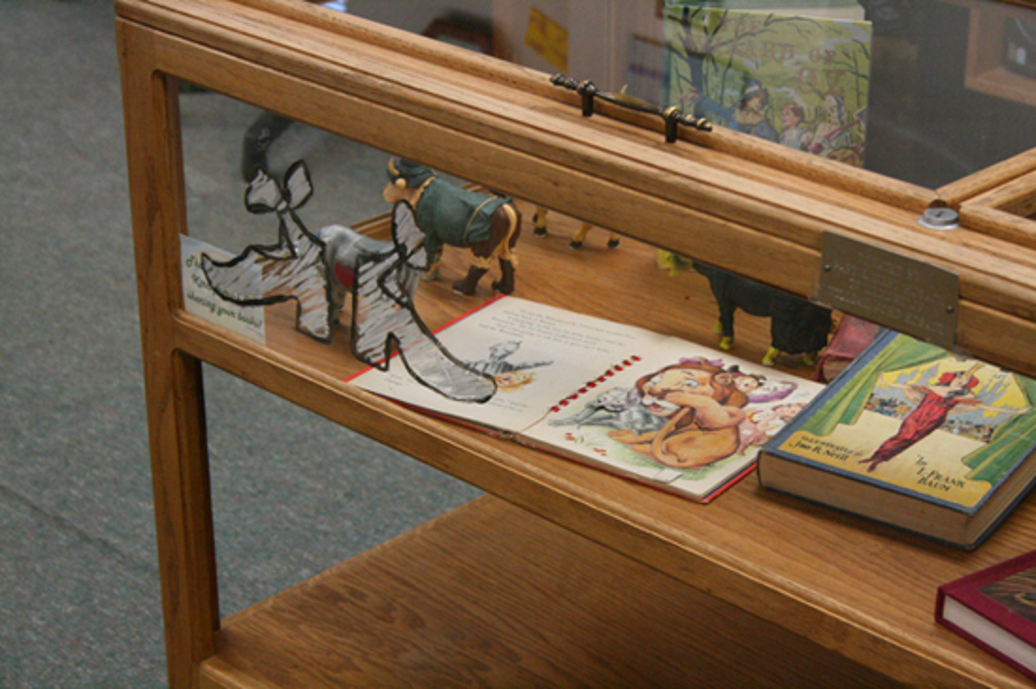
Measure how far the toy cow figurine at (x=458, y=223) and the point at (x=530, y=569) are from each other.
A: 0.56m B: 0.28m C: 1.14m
A
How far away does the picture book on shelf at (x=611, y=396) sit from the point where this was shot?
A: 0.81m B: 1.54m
B
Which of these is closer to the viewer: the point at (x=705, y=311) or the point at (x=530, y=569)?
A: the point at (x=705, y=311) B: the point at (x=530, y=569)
A
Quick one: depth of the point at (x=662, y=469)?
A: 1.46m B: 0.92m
A
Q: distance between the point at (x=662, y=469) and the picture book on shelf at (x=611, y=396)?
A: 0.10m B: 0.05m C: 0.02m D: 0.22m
A
